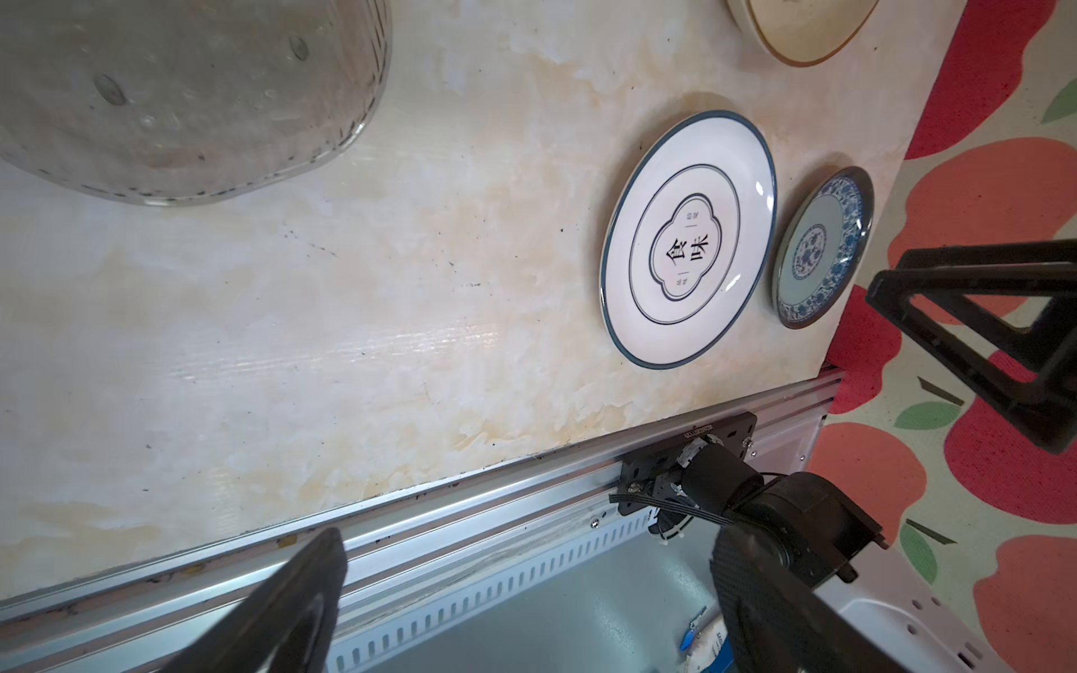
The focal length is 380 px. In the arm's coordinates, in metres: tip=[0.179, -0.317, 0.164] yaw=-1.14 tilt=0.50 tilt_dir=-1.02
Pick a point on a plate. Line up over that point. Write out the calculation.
Plate: at (690, 232)
Spot straight below the gripper: (400, 326)
Gap right in the picture ≈ 0.226 m
Gap up in the picture ≈ 0.032 m
Picture right, in the arm's axes = (cos(yaw), sin(yaw)) = (cos(-1.14), sin(-1.14)) = (0.418, -0.909)
Picture up, in the arm's axes = (-sin(yaw), cos(yaw)) = (0.909, 0.418)
Move = gap right × picture right + gap up × picture up = 0.226 × (0.418, -0.909) + 0.032 × (0.909, 0.418) = (0.124, -0.192) m
Target = tip + move = (0.179, -0.317) + (0.124, -0.192) = (0.303, -0.509) m
Distance to move = √(0.124² + (-0.192)²) = 0.229 m
Lined up to begin with (within 0.02 m)? 0.229 ≥ 0.02, so no
